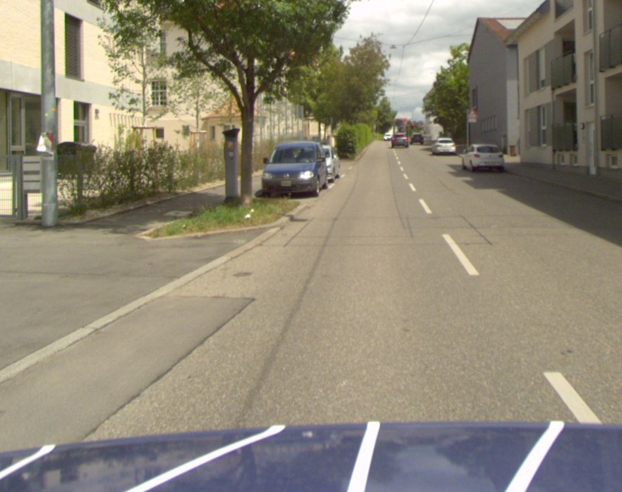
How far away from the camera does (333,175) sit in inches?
875

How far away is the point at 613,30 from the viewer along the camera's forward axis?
1730 centimetres

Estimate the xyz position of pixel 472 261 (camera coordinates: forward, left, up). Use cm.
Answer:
(775, -237, -22)

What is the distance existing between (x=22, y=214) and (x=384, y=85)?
38.8 metres

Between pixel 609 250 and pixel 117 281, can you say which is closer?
pixel 117 281

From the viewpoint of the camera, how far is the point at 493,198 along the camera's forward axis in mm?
15539

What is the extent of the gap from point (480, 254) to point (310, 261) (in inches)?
103

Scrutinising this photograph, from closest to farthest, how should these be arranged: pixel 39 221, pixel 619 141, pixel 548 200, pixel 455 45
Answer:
pixel 39 221 < pixel 548 200 < pixel 619 141 < pixel 455 45

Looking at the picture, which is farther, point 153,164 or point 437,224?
point 153,164

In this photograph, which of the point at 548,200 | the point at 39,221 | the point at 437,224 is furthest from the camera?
the point at 548,200

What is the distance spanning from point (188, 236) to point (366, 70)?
3310 cm

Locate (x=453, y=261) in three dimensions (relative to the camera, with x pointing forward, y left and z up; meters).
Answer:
(7.80, -2.11, -0.21)

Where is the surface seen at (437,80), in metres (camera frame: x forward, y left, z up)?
(70.34, -17.62, 22.50)

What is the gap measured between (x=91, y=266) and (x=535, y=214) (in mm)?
9248

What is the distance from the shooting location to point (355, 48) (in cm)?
3966

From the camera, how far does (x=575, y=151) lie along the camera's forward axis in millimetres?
20949

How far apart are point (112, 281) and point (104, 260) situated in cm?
135

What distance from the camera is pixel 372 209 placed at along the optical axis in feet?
46.6

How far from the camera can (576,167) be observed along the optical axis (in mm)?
21368

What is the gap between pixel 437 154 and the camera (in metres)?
43.3

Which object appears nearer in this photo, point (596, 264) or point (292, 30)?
point (596, 264)

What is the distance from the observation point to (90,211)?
1286 centimetres

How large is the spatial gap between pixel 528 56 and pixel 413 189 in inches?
571
